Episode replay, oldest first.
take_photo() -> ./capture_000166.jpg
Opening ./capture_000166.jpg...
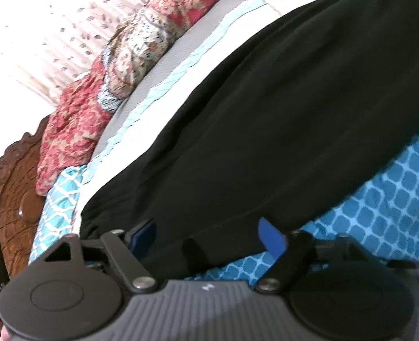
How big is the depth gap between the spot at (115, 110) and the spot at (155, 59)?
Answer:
by 4 in
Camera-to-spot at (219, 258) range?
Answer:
Estimated at 5 in.
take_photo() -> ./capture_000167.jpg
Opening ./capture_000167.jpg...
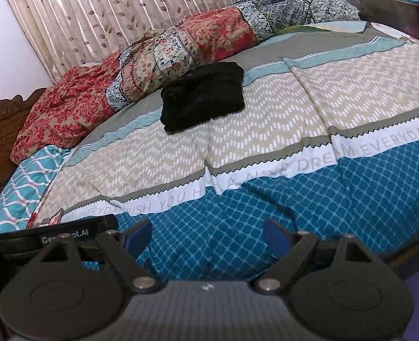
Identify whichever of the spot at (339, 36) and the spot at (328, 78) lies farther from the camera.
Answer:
The spot at (339, 36) is the more distant one.
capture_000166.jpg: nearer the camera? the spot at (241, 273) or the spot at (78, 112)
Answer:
The spot at (241, 273), by the look of it.
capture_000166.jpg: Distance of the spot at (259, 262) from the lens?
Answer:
It's 5 in away.
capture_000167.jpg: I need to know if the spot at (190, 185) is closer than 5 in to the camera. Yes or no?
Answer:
No
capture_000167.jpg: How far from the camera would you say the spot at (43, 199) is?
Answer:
I'd say 24 in.
